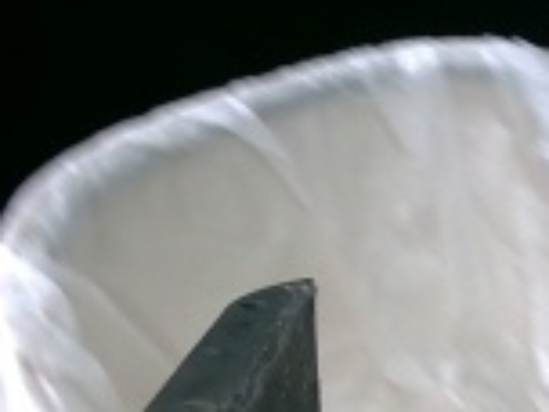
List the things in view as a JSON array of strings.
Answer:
["dark gripper finger", "white container with a curved rim", "wrinkled translucent plastic liner", "black background"]
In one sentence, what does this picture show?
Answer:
It shows a dark gripper finger in front of what looks like the inside of a white, plastic-lined bin, against a black background.
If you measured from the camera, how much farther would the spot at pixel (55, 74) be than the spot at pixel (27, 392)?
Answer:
Around 97 centimeters
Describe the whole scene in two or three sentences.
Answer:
A dark, pointed gripper finger reaches up from the bottom of the view in front of a pale, whitish surface that looks like the inside of a container lined with thin plastic. The liner is wrinkled and folds over a curved rim, and the area beyond the rim is black. The picture is somewhat blurry.
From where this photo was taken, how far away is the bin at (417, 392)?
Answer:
Around 36 centimeters
